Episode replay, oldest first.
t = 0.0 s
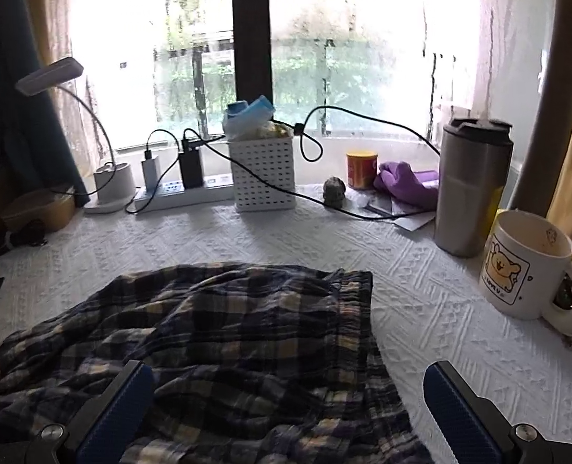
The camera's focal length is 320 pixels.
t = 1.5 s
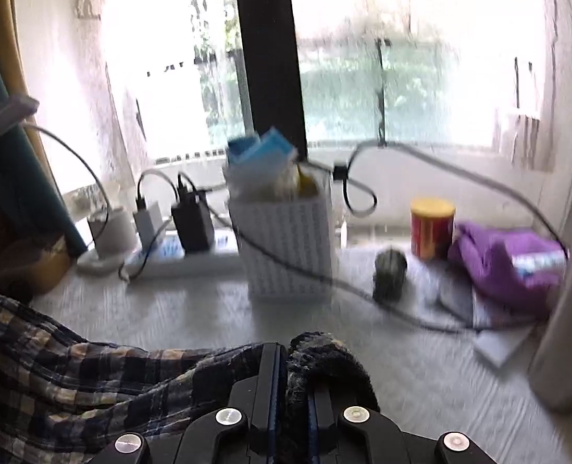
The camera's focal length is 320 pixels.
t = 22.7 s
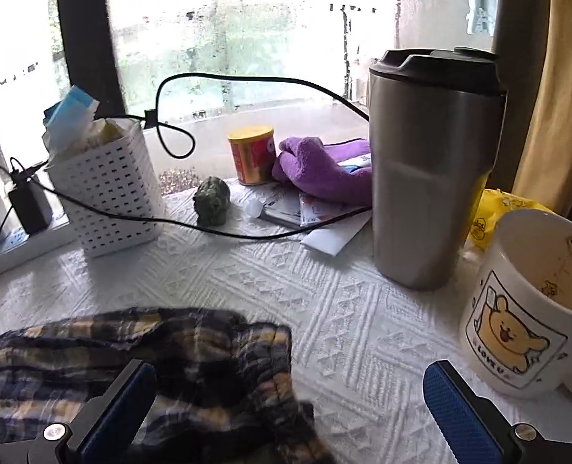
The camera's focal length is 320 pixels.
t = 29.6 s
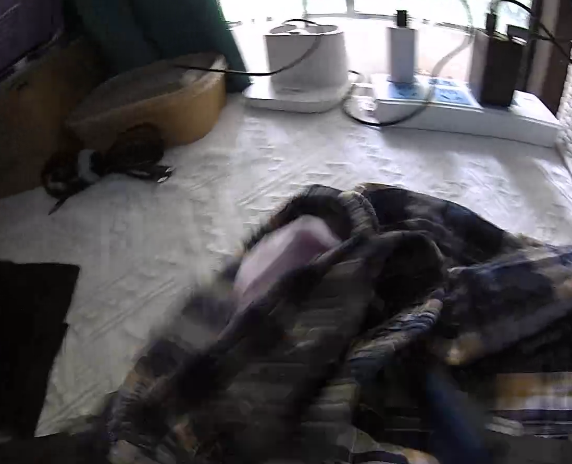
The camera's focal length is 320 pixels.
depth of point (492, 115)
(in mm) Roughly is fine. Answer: 225
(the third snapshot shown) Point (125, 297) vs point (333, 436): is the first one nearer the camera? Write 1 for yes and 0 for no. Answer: 0
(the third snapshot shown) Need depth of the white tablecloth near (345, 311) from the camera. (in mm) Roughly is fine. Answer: 219
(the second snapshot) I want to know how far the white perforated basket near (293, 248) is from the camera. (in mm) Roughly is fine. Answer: 320
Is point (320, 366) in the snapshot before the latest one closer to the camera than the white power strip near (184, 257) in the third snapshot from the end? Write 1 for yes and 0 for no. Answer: 1
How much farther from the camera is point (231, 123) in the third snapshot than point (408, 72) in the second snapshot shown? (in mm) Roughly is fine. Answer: 87
